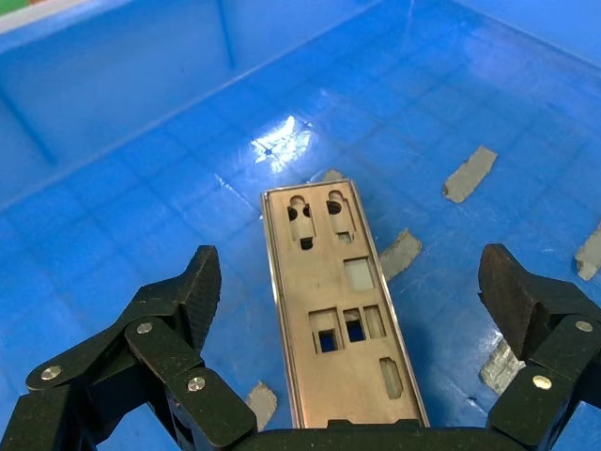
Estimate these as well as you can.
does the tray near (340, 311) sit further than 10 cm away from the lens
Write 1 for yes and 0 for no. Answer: 1
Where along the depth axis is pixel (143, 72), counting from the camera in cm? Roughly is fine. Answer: 24
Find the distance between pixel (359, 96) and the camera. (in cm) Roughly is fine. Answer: 28
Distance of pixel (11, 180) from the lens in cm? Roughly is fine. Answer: 22
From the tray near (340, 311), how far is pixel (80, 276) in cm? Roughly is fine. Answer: 13
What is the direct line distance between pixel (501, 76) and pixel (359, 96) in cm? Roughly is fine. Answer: 10
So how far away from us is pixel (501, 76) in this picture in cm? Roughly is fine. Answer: 28
